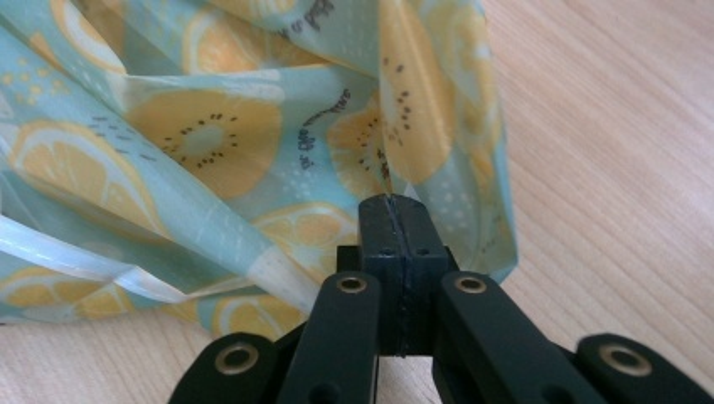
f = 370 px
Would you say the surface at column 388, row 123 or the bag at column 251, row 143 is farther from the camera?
the bag at column 251, row 143
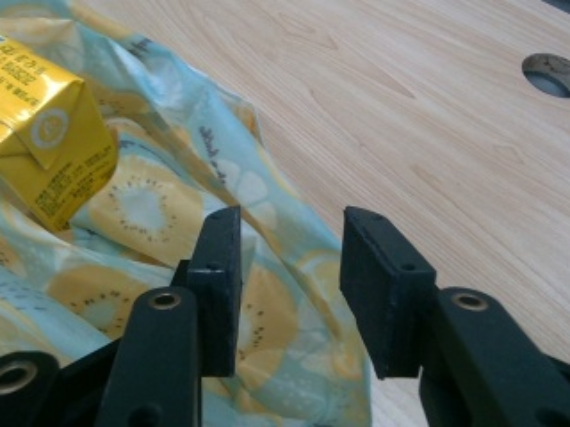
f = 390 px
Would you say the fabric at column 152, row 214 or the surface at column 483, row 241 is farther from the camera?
the surface at column 483, row 241
